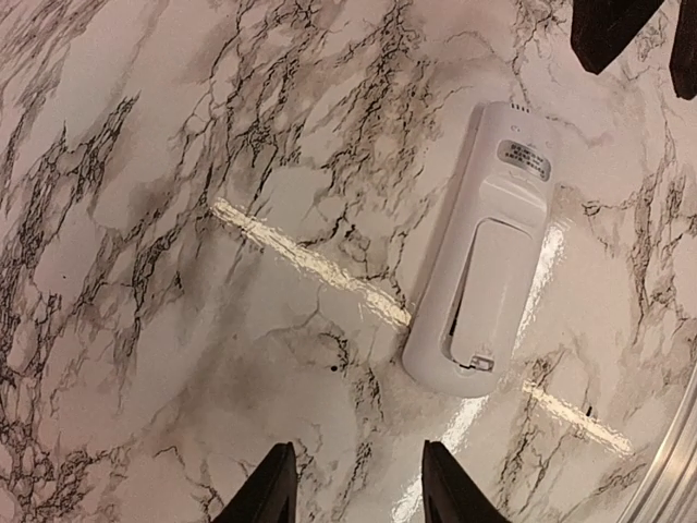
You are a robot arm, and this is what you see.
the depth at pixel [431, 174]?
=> 0.170 m.
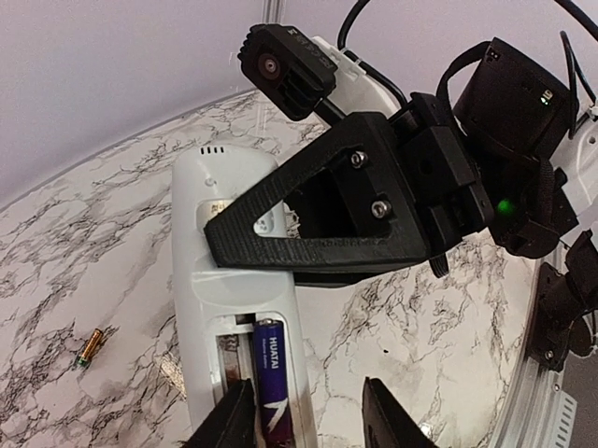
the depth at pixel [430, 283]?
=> 0.384 m.
